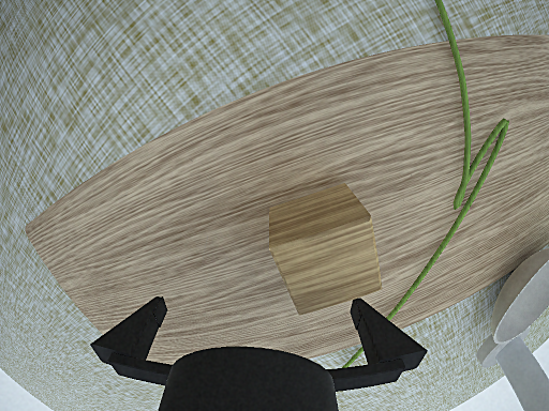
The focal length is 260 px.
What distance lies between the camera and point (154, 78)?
0.366 feet

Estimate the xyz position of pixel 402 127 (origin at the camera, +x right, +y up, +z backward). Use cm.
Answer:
(6.9, 4.2, -12.2)

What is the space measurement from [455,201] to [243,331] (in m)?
0.177

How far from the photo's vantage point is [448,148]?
0.126 meters

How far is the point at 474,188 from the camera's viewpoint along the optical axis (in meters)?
0.134

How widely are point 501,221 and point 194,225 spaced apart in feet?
0.740

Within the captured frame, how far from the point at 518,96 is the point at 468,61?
0.184 ft

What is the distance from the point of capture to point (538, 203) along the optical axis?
14.2 cm

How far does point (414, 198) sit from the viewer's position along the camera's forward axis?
0.138 m

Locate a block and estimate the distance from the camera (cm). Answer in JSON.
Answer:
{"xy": [324, 248], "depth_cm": 10.0}

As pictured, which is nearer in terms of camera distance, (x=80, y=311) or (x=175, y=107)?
(x=175, y=107)

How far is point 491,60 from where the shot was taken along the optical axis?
0.101 m

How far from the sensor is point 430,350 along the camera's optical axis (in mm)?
212

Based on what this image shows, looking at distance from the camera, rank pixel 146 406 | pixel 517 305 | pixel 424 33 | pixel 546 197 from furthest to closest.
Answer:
pixel 146 406
pixel 517 305
pixel 546 197
pixel 424 33

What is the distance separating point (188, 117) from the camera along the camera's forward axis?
12.1cm

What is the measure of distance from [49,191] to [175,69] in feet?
0.420

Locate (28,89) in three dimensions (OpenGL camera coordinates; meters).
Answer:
(-0.168, 0.079, -0.104)

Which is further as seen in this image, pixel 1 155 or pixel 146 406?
pixel 146 406

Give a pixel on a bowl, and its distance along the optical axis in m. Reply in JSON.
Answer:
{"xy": [525, 302], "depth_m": 0.179}
